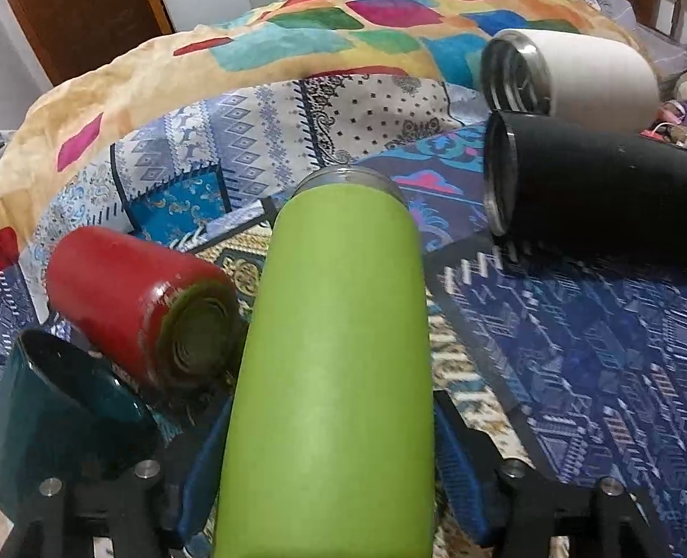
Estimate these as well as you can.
i need the depth for point <314, 517>
Tell me briefly.
The distance between the lens and point <314, 517> is 2.5 inches.
Tell me which of point <568, 443> and point <318, 439> sits nearer to the lens. Use a full sentence.
Of point <318, 439> and point <568, 443>, the one nearer the lens is point <318, 439>.
Camera-wise, point <549, 392> or point <359, 320>, which is closer? Use a full sentence.
Of point <549, 392> and point <359, 320>, the camera is closer to point <359, 320>.
Estimate how far point <318, 439> lies from point <394, 196> in the physical scene. Use a full sentence.
The actual distance between point <394, 196> and point <318, 439> is close to 3.8 inches.
camera to point <317, 539> distance pls
Tell me briefly.
The z-distance from the camera to point <317, 539> is 2.3 inches.
If I'm looking through this camera, how far away is point <394, 196>? Tell me briefly.
Judging by eye, point <394, 196> is 5.4 inches from the camera.
